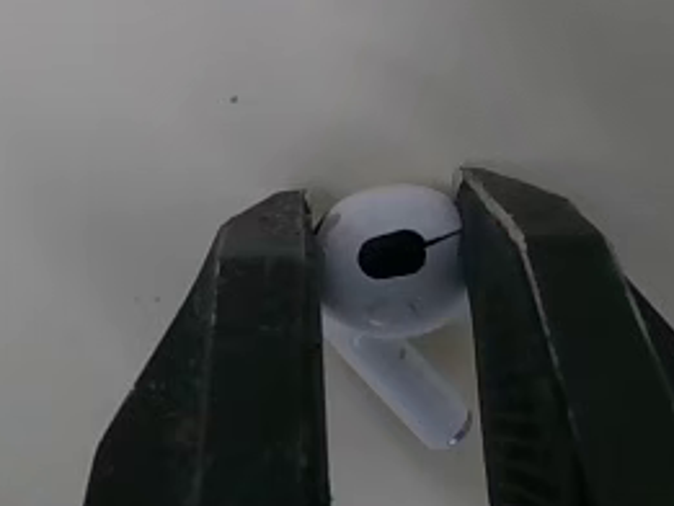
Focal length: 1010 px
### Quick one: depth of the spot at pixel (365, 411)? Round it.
5 inches

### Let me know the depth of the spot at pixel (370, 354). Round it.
4 inches

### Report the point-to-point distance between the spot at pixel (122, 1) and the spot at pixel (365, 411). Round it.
2 inches

